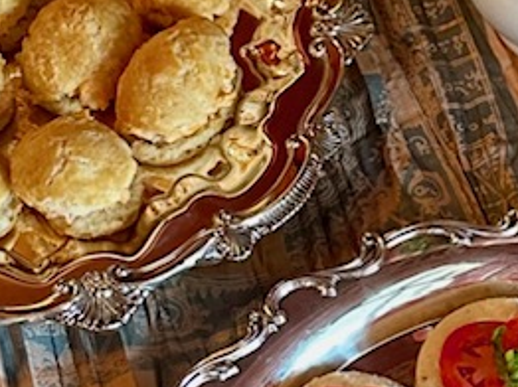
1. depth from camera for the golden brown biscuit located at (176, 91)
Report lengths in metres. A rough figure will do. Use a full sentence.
The distance between the lens and the golden brown biscuit located at (176, 91) is 0.84 metres.
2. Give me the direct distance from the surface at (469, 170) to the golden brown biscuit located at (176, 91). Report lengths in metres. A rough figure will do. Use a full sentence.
The vector from the surface at (469, 170) to the golden brown biscuit located at (176, 91) has a length of 0.13 metres.
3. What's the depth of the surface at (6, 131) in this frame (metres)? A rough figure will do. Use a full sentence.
In this image, the depth of the surface at (6, 131) is roughly 0.87 metres.
